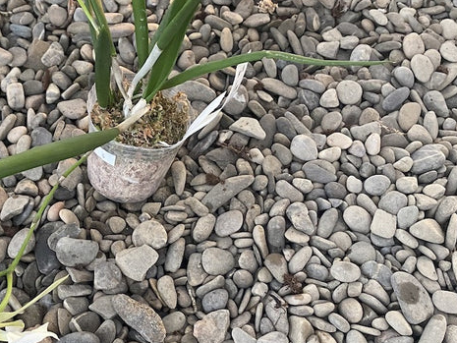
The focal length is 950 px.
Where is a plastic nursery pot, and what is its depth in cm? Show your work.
Location: (127, 166)
Opposite edges: (93, 150), (161, 182)
Size in pixels = √((161 − 93)² + (182 − 150)²) = 75 px
Physical size ≈ 7.2 cm
Distance = focal length × physical size / size in pixels = 950 × 7.2 / 75 = 91.2 cm
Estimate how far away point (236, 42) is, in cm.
110.6
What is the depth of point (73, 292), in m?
0.913
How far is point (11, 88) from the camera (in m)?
1.040
